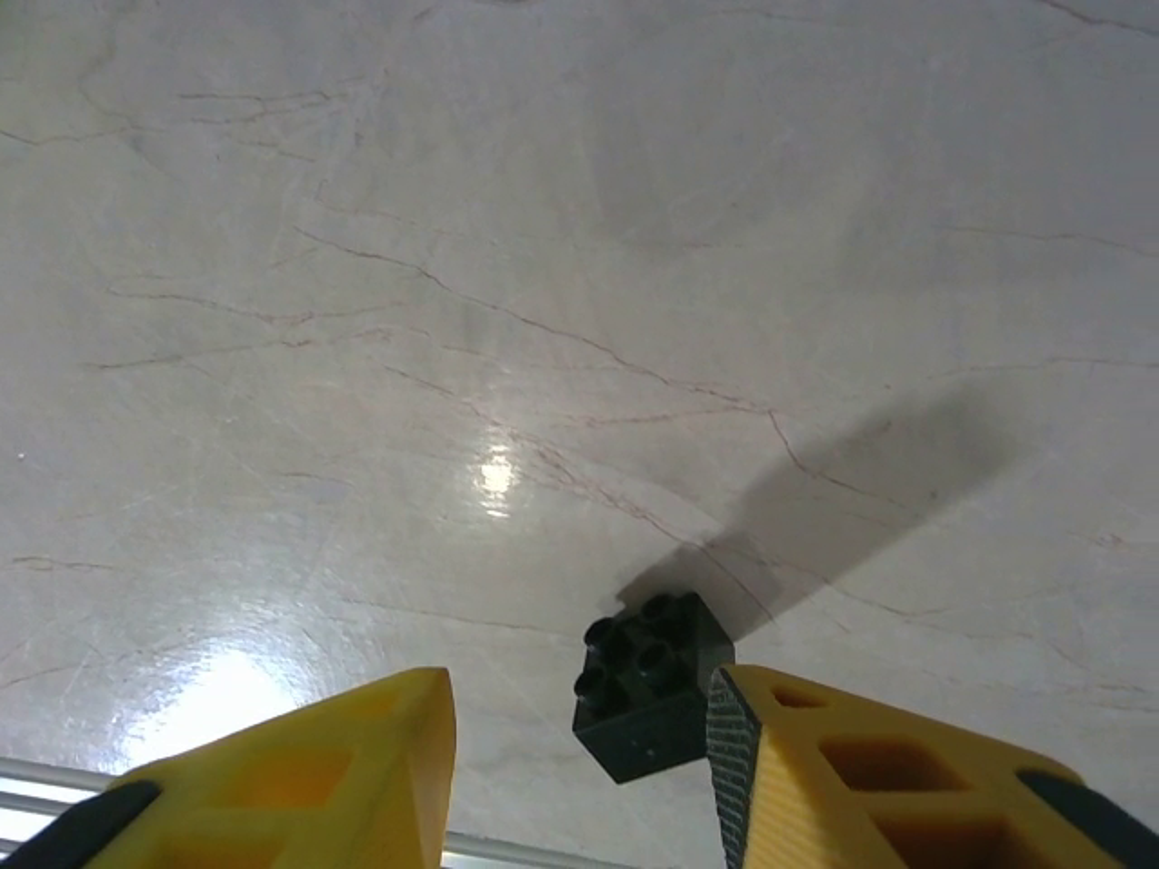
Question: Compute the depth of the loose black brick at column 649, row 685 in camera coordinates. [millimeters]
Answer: around 153 millimeters

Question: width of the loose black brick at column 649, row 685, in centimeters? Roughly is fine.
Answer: around 4 centimeters

